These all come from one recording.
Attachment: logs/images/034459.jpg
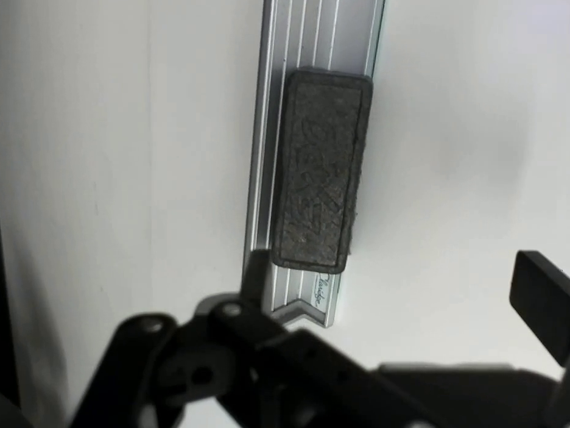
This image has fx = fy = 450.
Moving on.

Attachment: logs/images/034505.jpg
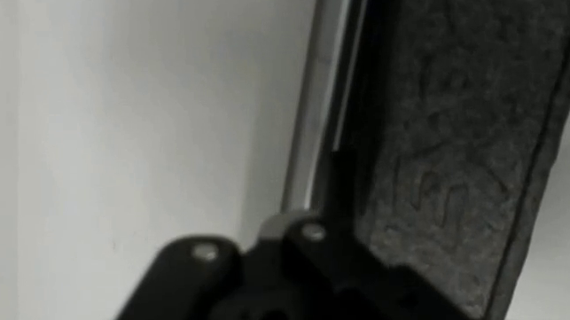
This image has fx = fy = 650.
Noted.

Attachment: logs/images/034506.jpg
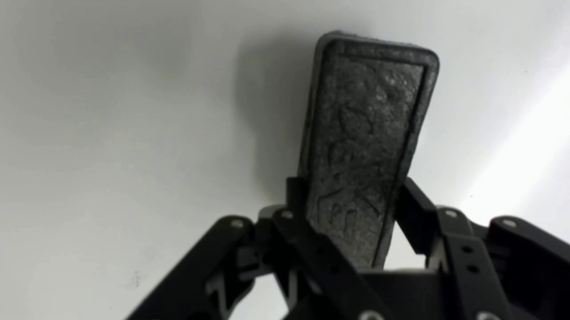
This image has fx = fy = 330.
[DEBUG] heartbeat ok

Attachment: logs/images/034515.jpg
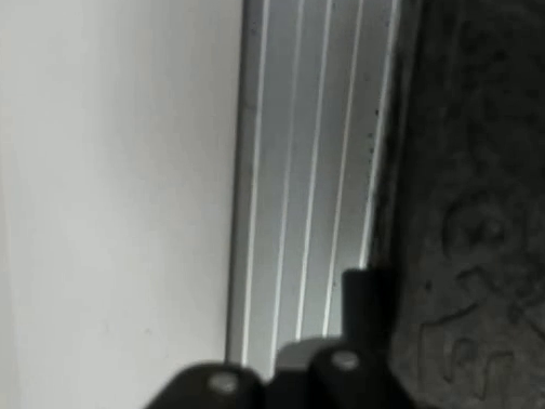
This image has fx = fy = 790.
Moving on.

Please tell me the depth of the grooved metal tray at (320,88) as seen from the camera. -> around 8.4 inches
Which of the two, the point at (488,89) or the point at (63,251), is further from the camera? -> the point at (63,251)
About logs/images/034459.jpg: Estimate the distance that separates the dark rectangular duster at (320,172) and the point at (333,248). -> around 2.0 inches
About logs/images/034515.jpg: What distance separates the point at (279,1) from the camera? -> around 7.6 inches
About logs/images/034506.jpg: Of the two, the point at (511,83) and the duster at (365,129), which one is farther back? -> the point at (511,83)
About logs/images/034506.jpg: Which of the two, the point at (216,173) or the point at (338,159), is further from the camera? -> the point at (216,173)
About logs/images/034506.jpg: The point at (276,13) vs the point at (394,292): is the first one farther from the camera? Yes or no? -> yes
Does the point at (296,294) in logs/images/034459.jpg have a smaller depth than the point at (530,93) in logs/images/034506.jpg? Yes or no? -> no
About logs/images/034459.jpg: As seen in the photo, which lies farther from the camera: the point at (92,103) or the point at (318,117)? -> the point at (92,103)
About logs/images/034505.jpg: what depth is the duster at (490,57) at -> around 6.0 inches
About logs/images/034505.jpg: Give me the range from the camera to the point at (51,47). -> around 14.3 inches
